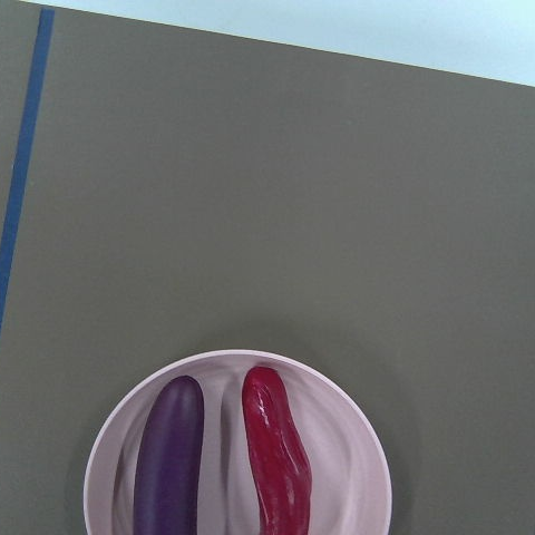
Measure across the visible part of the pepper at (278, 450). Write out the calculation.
Physical size ~ 3.6 cm
Edge pixels: (248, 455), (304, 447)
Apparent size = sqrt((304 - 248)**2 + (455 - 447)**2) = 57 px
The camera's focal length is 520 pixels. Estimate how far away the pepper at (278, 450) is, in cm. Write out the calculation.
Depth = focal length * physical size / apparent size = 520 * 3.6 / 57 = 32.8 cm
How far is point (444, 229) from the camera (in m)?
0.357
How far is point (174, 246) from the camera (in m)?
0.360
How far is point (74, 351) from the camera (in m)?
0.362
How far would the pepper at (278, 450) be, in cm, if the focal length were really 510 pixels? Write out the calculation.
Depth = focal length * physical size / apparent size = 510 * 3.6 / 57 = 32.2 cm
